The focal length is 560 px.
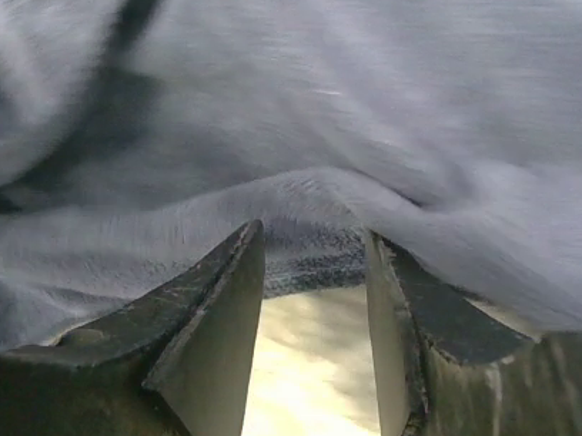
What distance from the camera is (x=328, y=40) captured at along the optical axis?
0.469 feet

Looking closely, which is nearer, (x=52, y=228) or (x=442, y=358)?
(x=442, y=358)

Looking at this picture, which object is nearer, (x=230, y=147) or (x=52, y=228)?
(x=230, y=147)

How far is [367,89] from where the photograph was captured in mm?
142

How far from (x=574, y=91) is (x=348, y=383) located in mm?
106

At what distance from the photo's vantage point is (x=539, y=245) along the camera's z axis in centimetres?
13.1

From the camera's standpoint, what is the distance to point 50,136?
0.194 meters

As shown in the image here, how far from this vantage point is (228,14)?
0.152 metres

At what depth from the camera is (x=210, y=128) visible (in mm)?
177

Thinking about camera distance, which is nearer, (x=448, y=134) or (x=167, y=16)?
(x=448, y=134)

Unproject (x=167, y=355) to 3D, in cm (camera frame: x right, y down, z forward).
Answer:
(-1.5, 1.7, 7.4)

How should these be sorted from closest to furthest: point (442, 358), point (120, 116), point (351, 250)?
point (442, 358), point (351, 250), point (120, 116)

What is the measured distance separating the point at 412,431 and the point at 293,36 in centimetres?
10.7

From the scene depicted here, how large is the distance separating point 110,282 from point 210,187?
0.056m

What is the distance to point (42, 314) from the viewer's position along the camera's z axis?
241 mm

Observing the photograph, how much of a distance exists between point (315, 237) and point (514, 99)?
67 millimetres

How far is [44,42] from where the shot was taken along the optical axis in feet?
0.590

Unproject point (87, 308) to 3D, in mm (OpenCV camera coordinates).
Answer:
(-78, 34, 226)

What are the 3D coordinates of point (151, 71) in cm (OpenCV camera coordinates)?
(-4.3, -4.5, 17.3)

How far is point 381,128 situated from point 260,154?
4.3 centimetres

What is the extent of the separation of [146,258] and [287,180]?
0.063 m

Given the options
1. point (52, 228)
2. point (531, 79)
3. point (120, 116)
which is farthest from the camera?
point (52, 228)

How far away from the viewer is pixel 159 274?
197mm
